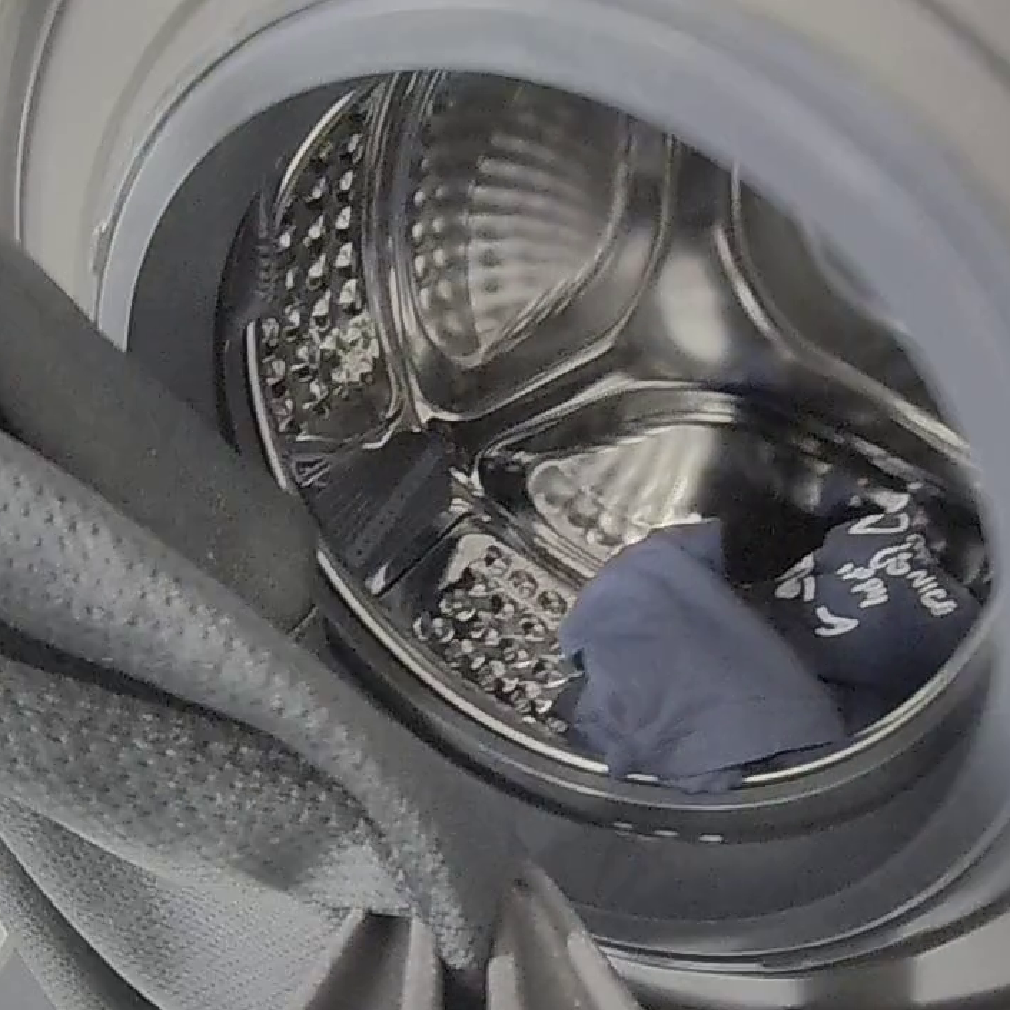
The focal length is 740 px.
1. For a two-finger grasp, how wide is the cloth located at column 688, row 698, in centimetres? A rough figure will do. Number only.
10
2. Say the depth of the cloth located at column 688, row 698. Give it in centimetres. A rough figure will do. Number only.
29
